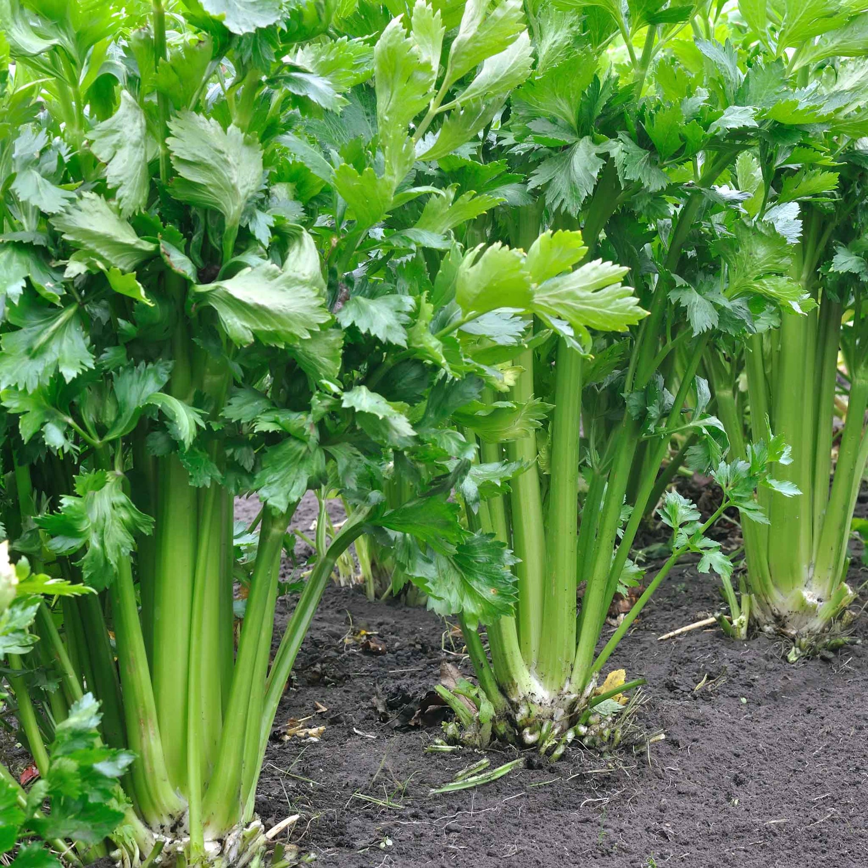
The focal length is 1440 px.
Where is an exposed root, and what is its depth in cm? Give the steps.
Location: (542, 721)
Endpoints: (444, 721), (639, 728)
Apparent size = √((639 − 444)² + (728 − 721)²) = 195 px
Real size ≈ 15.5 cm
Distance from the camera = focal length × real size / apparent size = 1440 × 15.5 / 195 = 114.5 cm
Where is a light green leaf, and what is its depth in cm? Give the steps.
Location: (401, 91)
Endpoints: (375, 221), (420, 11)
Apparent size = √((420 − 375)² + (221 − 11)²) = 215 px
Real size ≈ 13.5 cm
Distance from the camera = focal length × real size / apparent size = 1440 × 13.5 / 215 = 90.4 cm
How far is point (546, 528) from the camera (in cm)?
115.3
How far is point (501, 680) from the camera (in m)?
1.145
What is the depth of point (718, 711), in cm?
124.7
